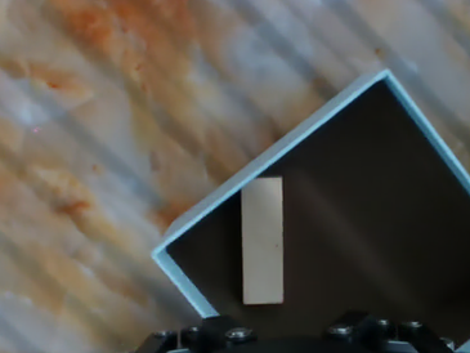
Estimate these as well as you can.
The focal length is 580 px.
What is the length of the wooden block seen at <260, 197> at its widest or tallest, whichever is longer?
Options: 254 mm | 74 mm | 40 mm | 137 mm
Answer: 74 mm
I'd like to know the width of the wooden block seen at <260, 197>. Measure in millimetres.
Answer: 23 mm.
